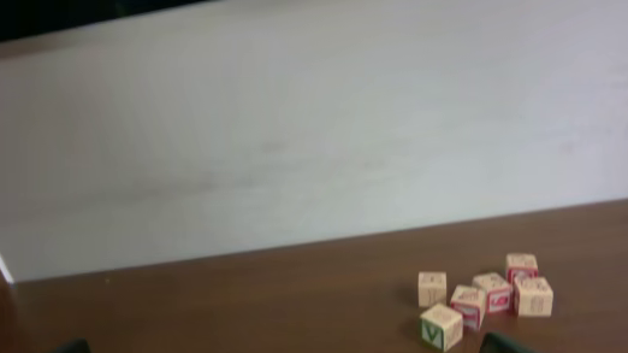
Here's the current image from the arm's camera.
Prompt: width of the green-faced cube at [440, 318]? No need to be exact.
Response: It measures about 44mm.

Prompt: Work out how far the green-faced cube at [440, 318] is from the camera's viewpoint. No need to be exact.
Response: I'd estimate 388mm.

